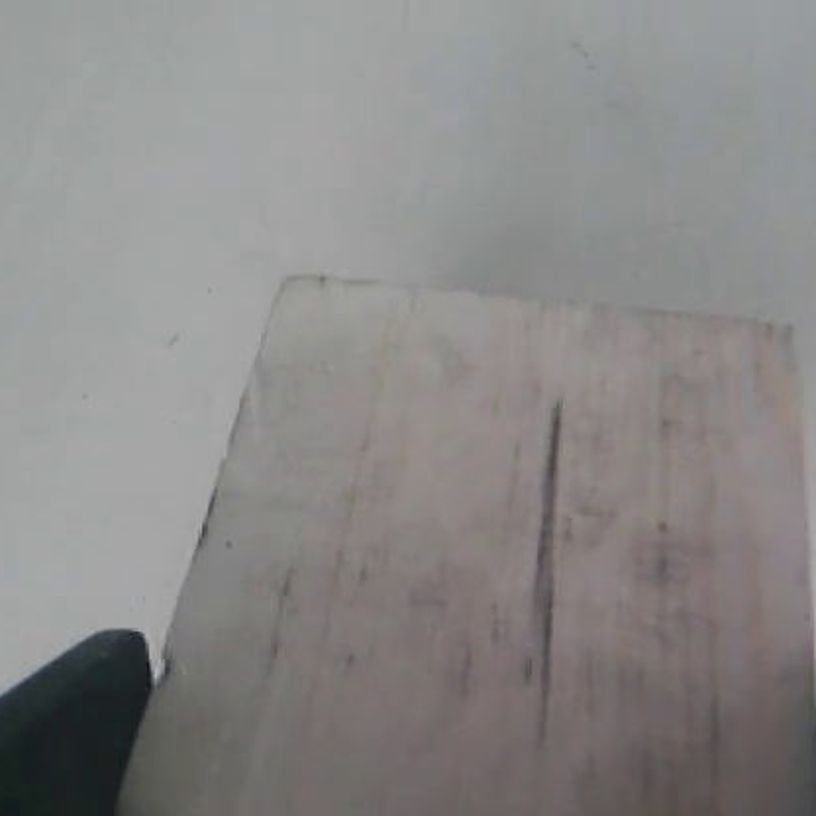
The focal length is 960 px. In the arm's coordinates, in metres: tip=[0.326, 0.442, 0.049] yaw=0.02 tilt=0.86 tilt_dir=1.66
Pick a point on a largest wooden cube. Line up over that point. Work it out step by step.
Largest wooden cube: pixel (510, 569)
Going straight down, the gripper lands at: (483, 688)
Offset right in the image ≈ 0.003 m
Offset up in the image ≈ 0.014 m
Image right, in the arm's axes = (cos(yaw), sin(yaw)) = (cos(0.02), sin(0.02)) = (1.000, 0.020)
Image up, in the arm's axes = (-sin(yaw), cos(yaw)) = (-0.020, 1.000)
Move = offset right × image right + offset up × image up = 0.003 × (1.000, 0.020) + 0.014 × (-0.020, 1.000) = (0.003, 0.014) m
Target = tip + move = (0.326, 0.442) + (0.003, 0.014) = (0.329, 0.456) m
Length of the move = √(0.003² + 0.014²) = 0.014 m
Already lined up (within 0.02 m)? 0.014 < 0.02, so yes
